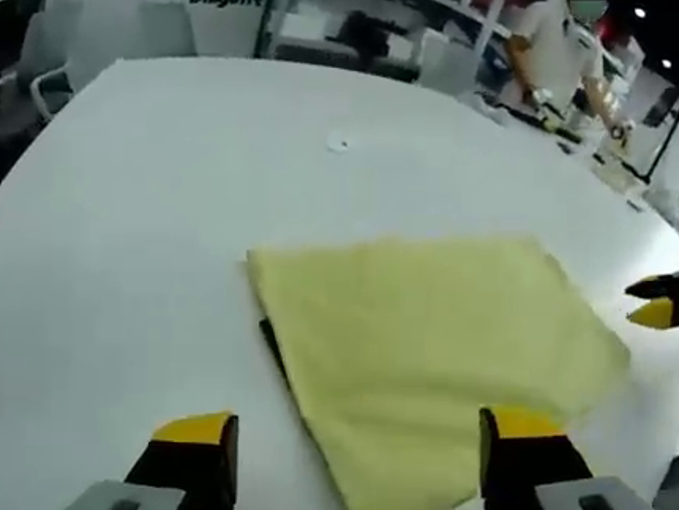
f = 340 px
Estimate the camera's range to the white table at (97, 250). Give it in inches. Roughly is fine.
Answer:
9 in
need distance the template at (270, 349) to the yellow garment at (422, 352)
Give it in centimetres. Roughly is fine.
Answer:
11 cm
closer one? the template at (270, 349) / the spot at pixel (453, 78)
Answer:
The template at (270, 349)
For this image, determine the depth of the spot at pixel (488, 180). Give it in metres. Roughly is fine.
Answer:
0.53 m
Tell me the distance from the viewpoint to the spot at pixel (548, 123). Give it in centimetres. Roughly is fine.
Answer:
121 cm
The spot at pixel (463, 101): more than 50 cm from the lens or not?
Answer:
Yes
